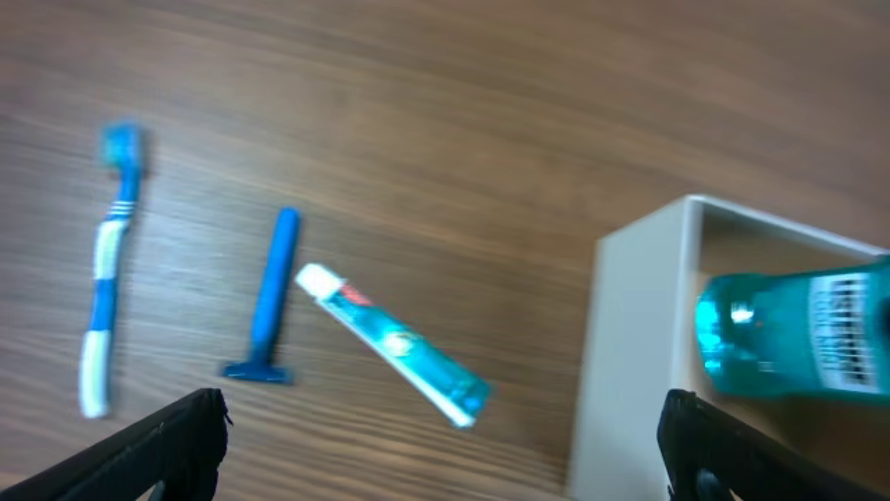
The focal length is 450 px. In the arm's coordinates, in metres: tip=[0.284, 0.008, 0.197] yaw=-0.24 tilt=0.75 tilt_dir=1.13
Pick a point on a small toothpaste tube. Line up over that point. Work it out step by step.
Small toothpaste tube: at (452, 387)
Going straight down, the gripper lands at: (384, 388)
Gap right in the picture: about 0.044 m
Gap up in the picture: about 0.001 m
Picture right, in the arm's axes = (cos(yaw), sin(yaw)) = (cos(-0.24), sin(-0.24)) = (0.971, -0.238)
Picture up, in the arm's axes = (-sin(yaw), cos(yaw)) = (0.238, 0.971)
Move = gap right * picture right + gap up * picture up = 0.044 * (0.971, -0.238) + 0.001 * (0.238, 0.971) = (0.043, -0.010) m
New position = tip + move = (0.284, 0.008) + (0.043, -0.010) = (0.327, -0.002) m
Length of the move = sqrt(0.043^2 + (-0.010)^2) = 0.044 m
Lined up before moving (within 0.02 m)? 0.044 >= 0.02, so no
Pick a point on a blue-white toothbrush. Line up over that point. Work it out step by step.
Blue-white toothbrush: at (121, 138)
Going straight down, the gripper lands at: (384, 388)
Gap right in the picture: about -0.179 m
Gap up in the picture: about 0.156 m
Picture right, in the arm's axes = (cos(yaw), sin(yaw)) = (cos(-0.24), sin(-0.24)) = (0.971, -0.238)
Picture up, in the arm's axes = (-sin(yaw), cos(yaw)) = (0.238, 0.971)
Move = gap right * picture right + gap up * picture up = -0.179 * (0.971, -0.238) + 0.156 * (0.238, 0.971) = (-0.137, 0.194) m
New position = tip + move = (0.284, 0.008) + (-0.137, 0.194) = (0.147, 0.202) m
Length of the move = sqrt((-0.137)^2 + 0.194^2) = 0.237 m
Lined up before moving (within 0.02 m)? 0.237 >= 0.02, so no
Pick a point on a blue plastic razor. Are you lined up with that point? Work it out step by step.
Blue plastic razor: at (255, 369)
Going straight down, the gripper lands at: (384, 388)
Gap right in the picture: about -0.079 m
Gap up in the picture: about 0.011 m
Picture right, in the arm's axes = (cos(yaw), sin(yaw)) = (cos(-0.24), sin(-0.24)) = (0.971, -0.238)
Picture up, in the arm's axes = (-sin(yaw), cos(yaw)) = (0.238, 0.971)
Move = gap right * picture right + gap up * picture up = -0.079 * (0.971, -0.238) + 0.011 * (0.238, 0.971) = (-0.074, 0.029) m
New position = tip + move = (0.284, 0.008) + (-0.074, 0.029) = (0.210, 0.037) m
Length of the move = sqrt((-0.074)^2 + 0.029^2) = 0.079 m
Lined up (within 0.02 m)? 0.079 >= 0.02, so no
